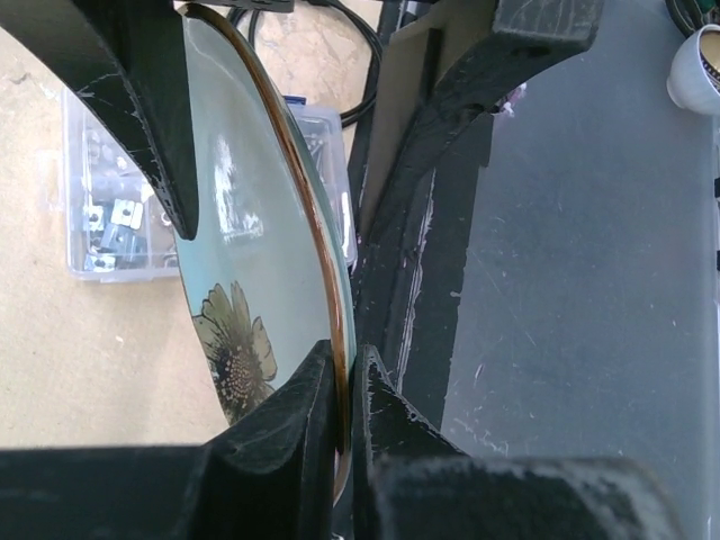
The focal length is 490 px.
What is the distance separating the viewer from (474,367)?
0.454 metres

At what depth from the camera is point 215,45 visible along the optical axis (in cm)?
13.9

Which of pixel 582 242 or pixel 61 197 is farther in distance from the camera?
pixel 582 242

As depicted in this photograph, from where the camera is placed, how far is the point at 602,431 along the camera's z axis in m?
0.501

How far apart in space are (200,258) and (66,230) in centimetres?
18.8

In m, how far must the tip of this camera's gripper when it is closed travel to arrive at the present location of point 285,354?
0.033

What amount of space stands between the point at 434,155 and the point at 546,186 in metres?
0.443

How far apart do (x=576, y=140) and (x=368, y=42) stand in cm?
27.7

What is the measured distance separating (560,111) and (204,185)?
0.518 metres

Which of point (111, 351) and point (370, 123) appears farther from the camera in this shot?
point (370, 123)

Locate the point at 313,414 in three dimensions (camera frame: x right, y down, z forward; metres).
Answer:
(-0.009, 0.027, 0.092)

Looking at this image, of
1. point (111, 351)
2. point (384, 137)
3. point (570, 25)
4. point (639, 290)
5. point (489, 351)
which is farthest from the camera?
point (639, 290)

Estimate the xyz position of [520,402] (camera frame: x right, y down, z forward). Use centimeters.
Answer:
(15.6, 12.9, 46.8)

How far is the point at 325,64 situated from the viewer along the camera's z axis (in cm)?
46.4

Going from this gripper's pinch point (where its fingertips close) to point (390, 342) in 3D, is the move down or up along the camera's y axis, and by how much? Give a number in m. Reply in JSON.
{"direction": "down", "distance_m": 0.038}

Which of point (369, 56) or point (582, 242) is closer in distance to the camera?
point (369, 56)

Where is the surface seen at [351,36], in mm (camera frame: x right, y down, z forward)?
(-8, -232, 482)

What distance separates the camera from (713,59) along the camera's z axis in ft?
2.037

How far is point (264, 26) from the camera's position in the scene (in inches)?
17.51

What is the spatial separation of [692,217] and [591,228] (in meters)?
0.202

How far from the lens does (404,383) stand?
1.380ft

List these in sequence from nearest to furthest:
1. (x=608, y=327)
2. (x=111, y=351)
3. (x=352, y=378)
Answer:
(x=352, y=378)
(x=111, y=351)
(x=608, y=327)

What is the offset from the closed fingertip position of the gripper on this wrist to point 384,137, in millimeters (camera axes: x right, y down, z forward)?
(11, -68, 8)

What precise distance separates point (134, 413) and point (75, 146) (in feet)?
0.641

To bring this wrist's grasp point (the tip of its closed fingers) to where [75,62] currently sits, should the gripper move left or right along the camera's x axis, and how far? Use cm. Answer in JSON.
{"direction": "left", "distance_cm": 5.8}

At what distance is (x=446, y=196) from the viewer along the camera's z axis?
48.0 cm

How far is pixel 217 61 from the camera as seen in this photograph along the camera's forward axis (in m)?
0.143
